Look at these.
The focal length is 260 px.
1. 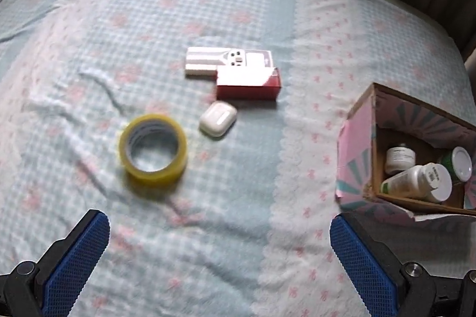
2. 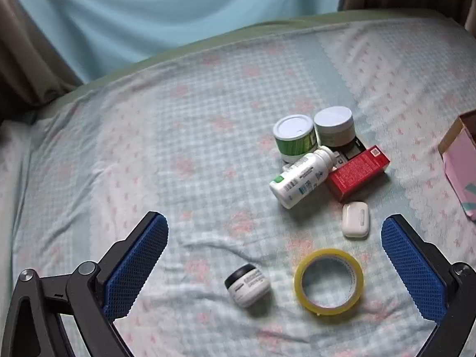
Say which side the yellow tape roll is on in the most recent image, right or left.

Right

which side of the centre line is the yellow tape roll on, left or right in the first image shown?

Left

